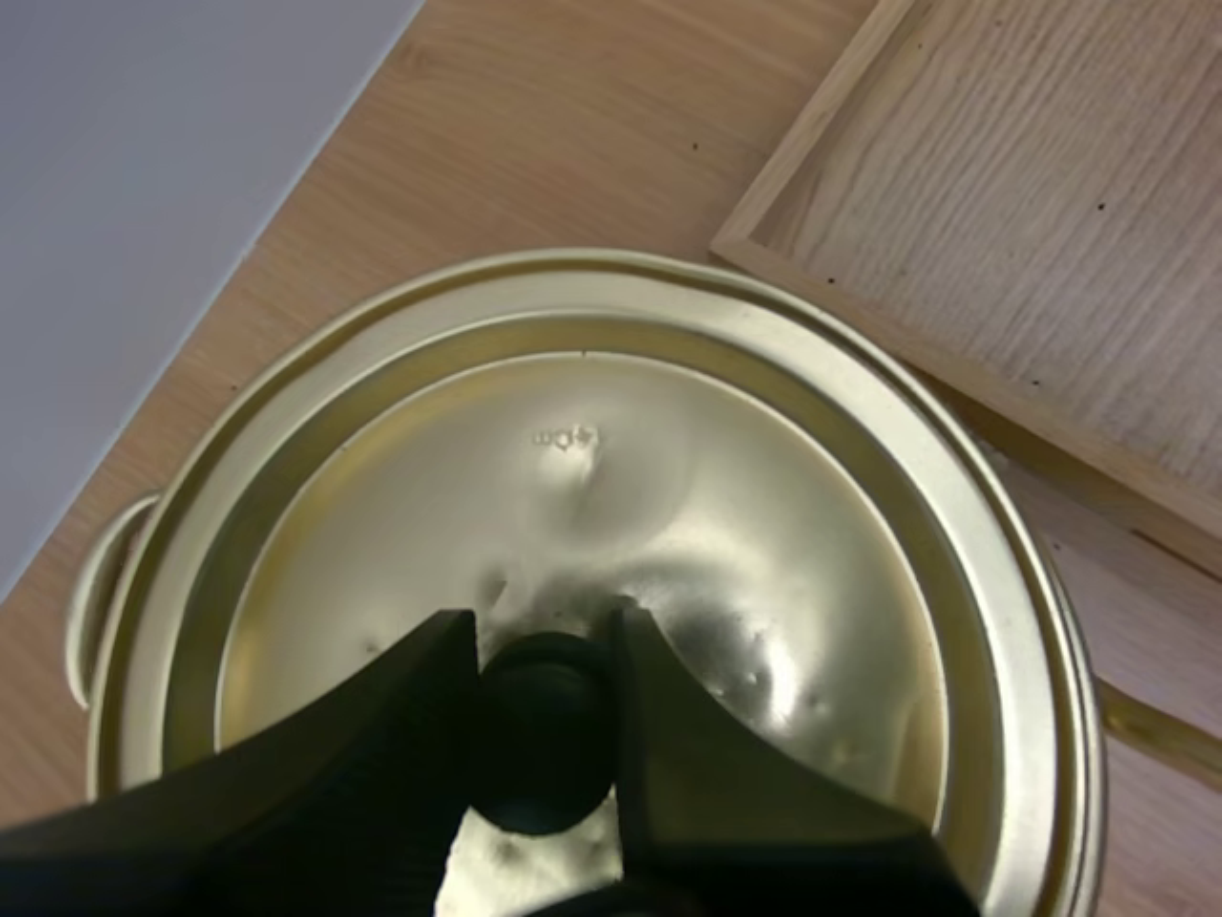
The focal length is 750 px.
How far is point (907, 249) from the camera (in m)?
0.204
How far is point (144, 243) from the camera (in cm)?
26.3
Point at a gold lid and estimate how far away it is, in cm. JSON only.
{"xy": [631, 478], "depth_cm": 14.0}
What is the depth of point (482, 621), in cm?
14.0
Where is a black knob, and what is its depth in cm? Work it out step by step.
Pixel: (543, 747)
Opposite edges: (542, 633), (542, 835)
Span in pixels = 835 - 633 = 202 px
Physical span ≈ 3.1 cm
Distance from the camera = focal length × physical span / span in pixels = 750 × 3.1 / 202 = 11.5 cm
